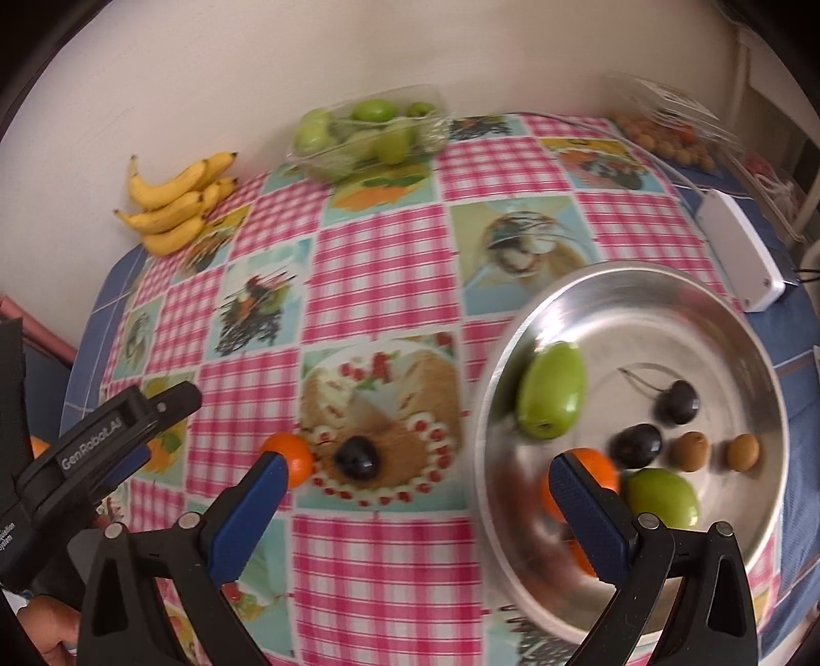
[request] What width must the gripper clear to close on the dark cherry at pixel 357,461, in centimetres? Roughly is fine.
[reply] 3 cm
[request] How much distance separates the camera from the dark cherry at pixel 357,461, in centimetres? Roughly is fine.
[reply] 17 cm
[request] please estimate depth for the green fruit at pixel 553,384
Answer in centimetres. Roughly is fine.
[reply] 15 cm
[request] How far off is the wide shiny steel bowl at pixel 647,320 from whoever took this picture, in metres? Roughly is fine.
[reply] 0.18 m
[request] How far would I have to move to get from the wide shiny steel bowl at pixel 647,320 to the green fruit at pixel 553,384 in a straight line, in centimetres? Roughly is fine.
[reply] 10 cm
